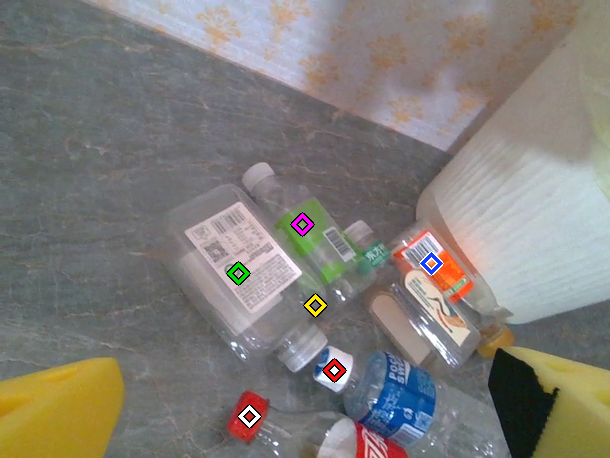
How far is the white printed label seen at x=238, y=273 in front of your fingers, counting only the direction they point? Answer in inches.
7.1
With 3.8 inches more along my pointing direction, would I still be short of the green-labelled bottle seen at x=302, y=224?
yes
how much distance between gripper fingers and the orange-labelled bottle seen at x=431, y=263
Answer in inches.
12.5
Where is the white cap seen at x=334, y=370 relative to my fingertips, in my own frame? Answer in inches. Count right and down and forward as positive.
[+0.9, +6.0, +5.7]
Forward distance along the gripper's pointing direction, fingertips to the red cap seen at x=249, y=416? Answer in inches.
4.0
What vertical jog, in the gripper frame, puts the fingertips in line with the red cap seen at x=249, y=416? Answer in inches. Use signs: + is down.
+5.9
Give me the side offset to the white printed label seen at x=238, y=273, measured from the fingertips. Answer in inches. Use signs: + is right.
-2.1
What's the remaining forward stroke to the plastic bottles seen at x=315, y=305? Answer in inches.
7.1
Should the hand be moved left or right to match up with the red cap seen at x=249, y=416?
left
